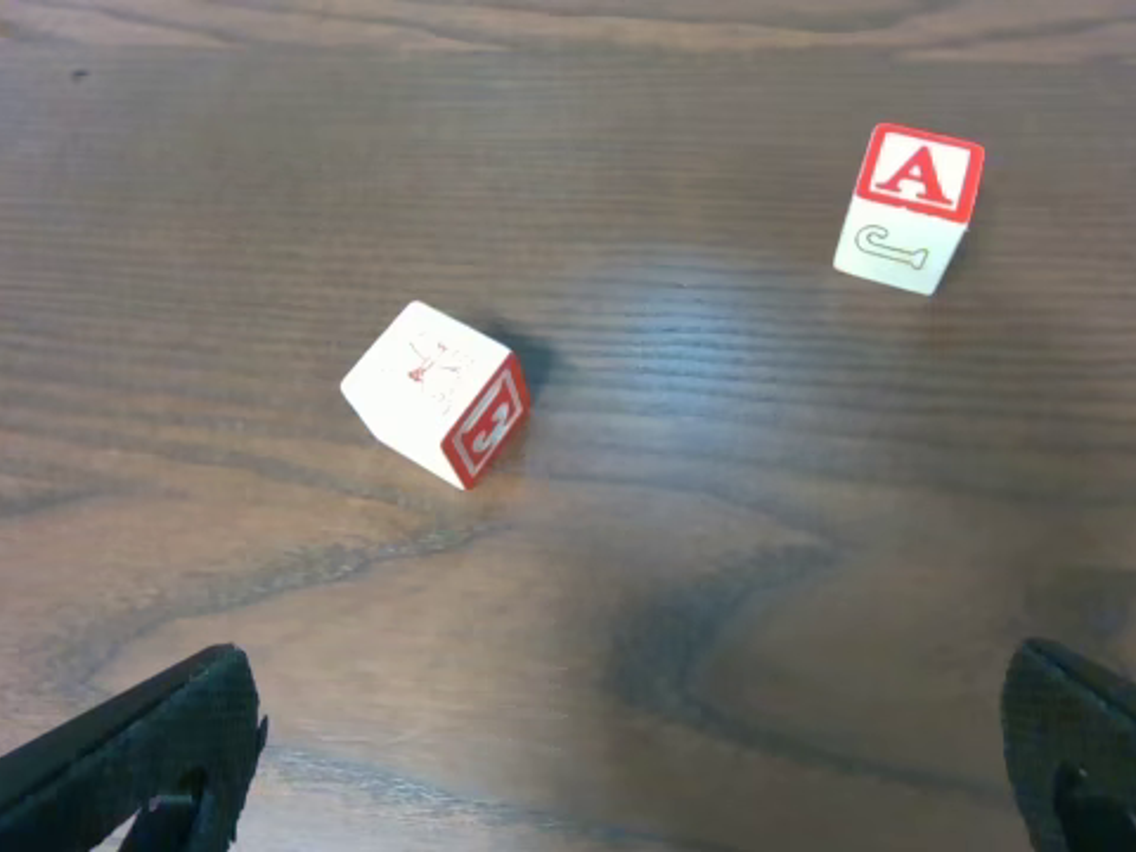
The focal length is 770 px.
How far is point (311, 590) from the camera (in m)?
0.19
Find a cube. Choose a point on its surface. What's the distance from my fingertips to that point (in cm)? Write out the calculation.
Where the fingertips would meet: at (616, 704), depth ~ 9.5 cm
Cube: at (431, 389), depth ~ 17.9 cm
Forward = object depth - fingertip depth = 17.9 - 9.5 = 8.4 cm
Right of the fingertips ~ -4.3 cm
Down from the fingertips ~ -4.2 cm
Distance = sqrt(forward**2 + right**2 + down**2) = sqrt(8.4**2 + (-4.3)**2 + (-4.2)**2) = 10.3 cm
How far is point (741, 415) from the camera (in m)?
0.20
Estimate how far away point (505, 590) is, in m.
0.19
